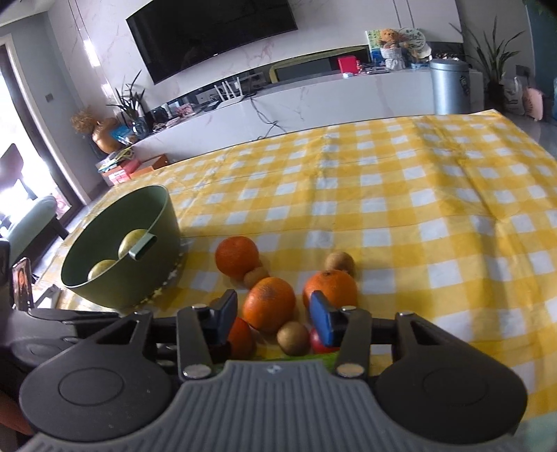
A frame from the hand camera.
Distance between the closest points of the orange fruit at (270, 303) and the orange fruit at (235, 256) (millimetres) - 47 mm
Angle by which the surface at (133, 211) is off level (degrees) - 75 deg
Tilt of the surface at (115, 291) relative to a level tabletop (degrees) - 76 deg
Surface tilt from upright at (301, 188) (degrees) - 90 deg
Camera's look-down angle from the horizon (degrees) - 37 deg
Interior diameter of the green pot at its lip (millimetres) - 189 mm
